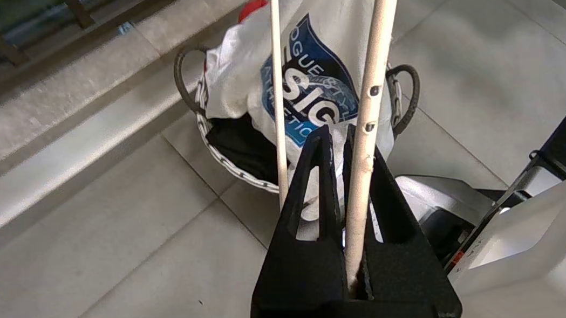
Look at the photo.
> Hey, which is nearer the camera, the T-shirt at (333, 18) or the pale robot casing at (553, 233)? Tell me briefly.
Pretty sure it's the pale robot casing.
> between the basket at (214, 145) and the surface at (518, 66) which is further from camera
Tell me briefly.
It's the surface at (518, 66).
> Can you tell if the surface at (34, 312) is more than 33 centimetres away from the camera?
Yes
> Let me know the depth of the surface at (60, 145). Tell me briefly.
Depth: 76.3 centimetres.
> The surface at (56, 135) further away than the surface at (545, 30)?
No
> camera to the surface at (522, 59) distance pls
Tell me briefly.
I'd say 110.6 centimetres.
